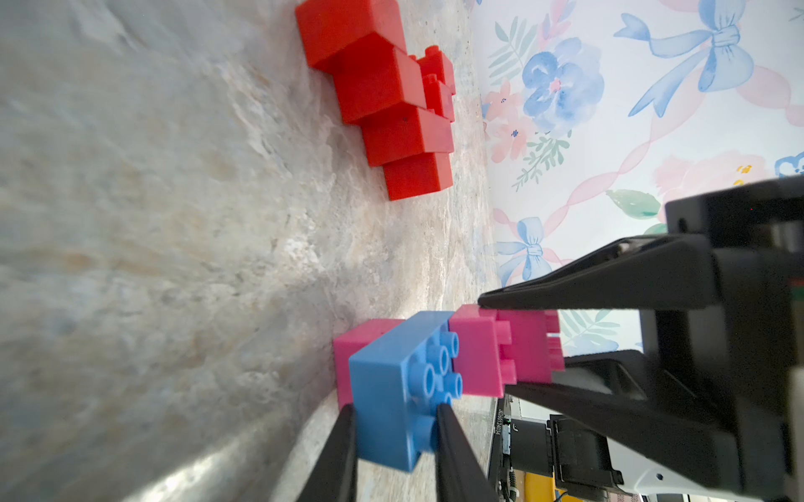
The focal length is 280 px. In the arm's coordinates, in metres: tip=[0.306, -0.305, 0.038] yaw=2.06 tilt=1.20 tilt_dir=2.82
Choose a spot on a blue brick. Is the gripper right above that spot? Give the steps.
Blue brick: pixel (391, 377)
Going straight down, the gripper lands at: (396, 414)
Gap right in the image ≈ -0.017 m
Gap up in the image ≈ 0.013 m
Image right, in the arm's axes = (cos(yaw), sin(yaw)) = (cos(2.06), sin(2.06)) = (-0.470, 0.883)
Image up, in the arm's axes = (-sin(yaw), cos(yaw)) = (-0.883, -0.470)
Move = gap right * image right + gap up * image up = -0.017 * (-0.470, 0.883) + 0.013 * (-0.883, -0.470) = (-0.003, -0.021) m
Target = tip + move = (0.306, -0.305) + (-0.003, -0.021) = (0.303, -0.326) m
Length of the move = sqrt((-0.003)^2 + (-0.021)^2) = 0.021 m
Lined up (within 0.02 m)? 0.021 >= 0.02, so no
